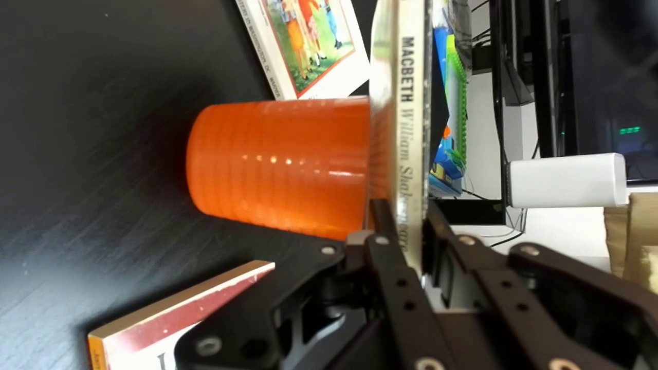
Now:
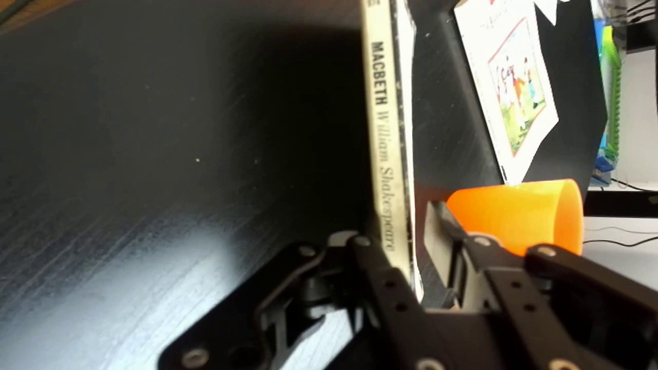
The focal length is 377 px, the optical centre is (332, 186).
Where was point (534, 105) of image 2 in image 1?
[337, 43]
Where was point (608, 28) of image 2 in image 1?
[452, 36]
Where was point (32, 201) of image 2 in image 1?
out of view
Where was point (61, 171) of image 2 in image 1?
out of view
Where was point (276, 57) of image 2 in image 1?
out of view
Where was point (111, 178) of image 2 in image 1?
out of view
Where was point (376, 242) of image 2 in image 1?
on the gripper
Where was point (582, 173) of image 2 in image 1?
hidden
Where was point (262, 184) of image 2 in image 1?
out of view
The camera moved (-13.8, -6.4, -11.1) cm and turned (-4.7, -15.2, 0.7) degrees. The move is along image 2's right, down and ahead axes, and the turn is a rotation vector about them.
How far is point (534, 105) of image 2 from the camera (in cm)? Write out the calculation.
In image 1: (337, 43)
Lens distortion: small
With the camera's turn undone = (337, 43) rotated by (4.7, 15.2, -0.7) degrees = (440, -1)
Disparity in y = -1 - 105 = -106 px
Pixels from centre = -1 - 186 = -187 px
Depth = (focal length * move down - pixels from centre * move ahead) / disparity = (377 * (-6.4) - (-187) * (-11.1)) / (-106) = (-2412.8 - 2075.7) / (-106) = -4488.5 / (-106) = 42.3 cm
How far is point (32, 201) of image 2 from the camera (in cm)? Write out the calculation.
In image 1: out of view, so can't triangulate
Estimated depth: about 12.3 cm
